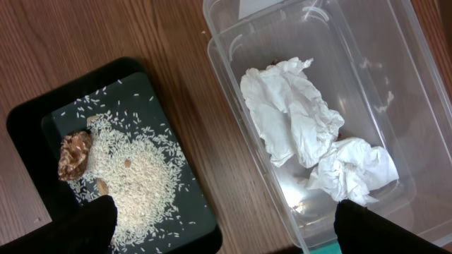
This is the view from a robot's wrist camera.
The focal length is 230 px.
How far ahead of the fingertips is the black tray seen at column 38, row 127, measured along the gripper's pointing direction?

20.9cm.

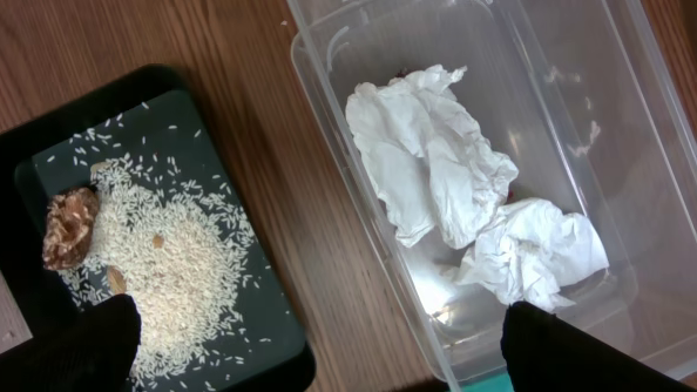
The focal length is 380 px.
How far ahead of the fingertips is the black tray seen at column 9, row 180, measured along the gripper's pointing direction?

20.9cm.

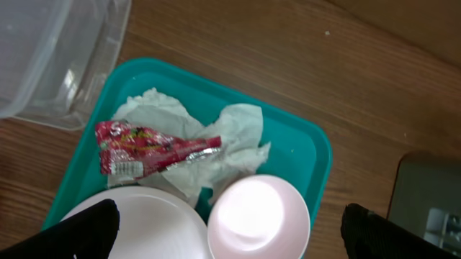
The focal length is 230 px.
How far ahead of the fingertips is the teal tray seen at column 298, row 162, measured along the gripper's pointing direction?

20.1cm.

